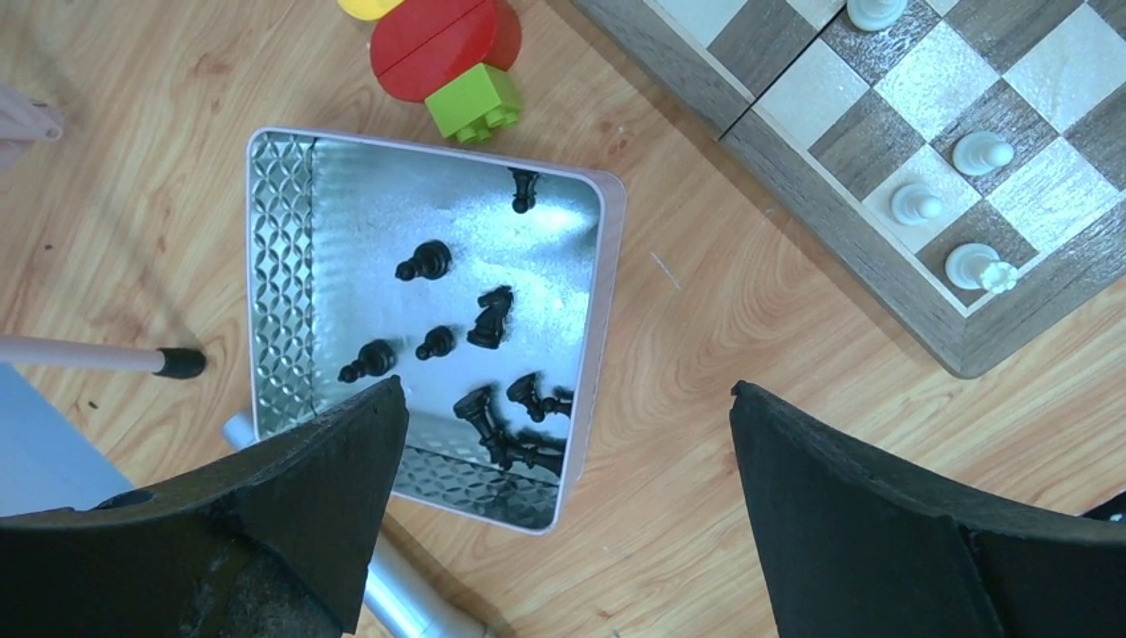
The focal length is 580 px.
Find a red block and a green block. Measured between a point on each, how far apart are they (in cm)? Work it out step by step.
Red block: at (436, 36), depth ≈ 24.4 cm
Green block: at (474, 105), depth ≈ 24.8 cm
Offset across the image ≈ 3.3 cm
Depth offset = 24.8 − 24.4 = 0.4 cm
Total distance = √(offset across the image² + depth offset²) = √(3.3² + 0.4²) = 3.3 cm
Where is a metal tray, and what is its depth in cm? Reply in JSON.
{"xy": [353, 196], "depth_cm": 30.5}
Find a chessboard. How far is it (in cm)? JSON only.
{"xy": [866, 100], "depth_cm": 21.6}
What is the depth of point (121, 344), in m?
0.381
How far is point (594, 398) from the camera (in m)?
0.303
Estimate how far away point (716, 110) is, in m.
0.230
